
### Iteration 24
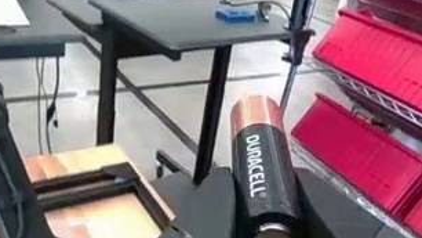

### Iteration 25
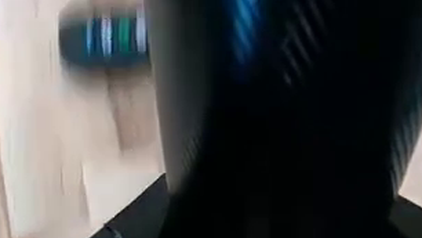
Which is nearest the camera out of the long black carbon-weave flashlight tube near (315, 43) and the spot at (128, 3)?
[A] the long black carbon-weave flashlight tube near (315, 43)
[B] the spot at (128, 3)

A

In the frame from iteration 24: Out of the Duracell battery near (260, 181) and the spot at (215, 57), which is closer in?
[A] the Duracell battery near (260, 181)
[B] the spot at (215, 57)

A

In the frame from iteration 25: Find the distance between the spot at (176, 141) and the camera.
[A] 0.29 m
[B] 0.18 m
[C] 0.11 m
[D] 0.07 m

D

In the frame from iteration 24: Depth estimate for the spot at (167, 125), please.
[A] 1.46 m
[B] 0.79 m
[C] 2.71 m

C

